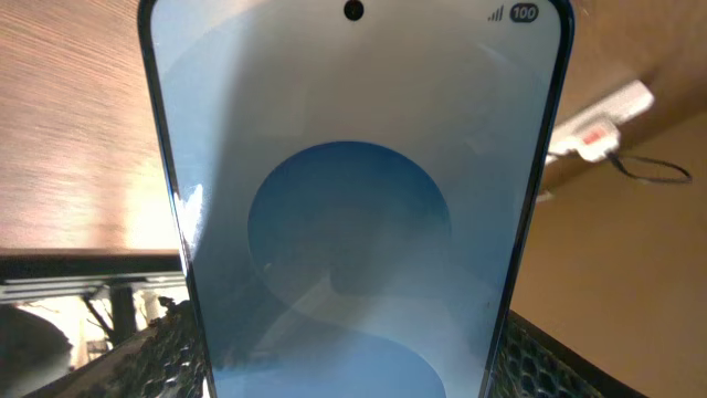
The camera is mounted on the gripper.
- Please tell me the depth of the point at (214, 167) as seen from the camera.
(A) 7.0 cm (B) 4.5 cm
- (A) 7.0 cm
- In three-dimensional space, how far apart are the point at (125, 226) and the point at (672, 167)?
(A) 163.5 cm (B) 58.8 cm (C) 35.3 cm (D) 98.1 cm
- (D) 98.1 cm
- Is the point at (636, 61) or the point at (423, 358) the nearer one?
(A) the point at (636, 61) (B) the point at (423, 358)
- (B) the point at (423, 358)
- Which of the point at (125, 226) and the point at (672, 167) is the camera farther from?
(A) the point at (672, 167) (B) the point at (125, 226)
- (A) the point at (672, 167)
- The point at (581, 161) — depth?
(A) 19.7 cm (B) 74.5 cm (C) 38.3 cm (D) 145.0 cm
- (B) 74.5 cm
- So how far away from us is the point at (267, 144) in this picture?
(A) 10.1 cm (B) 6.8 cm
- (B) 6.8 cm
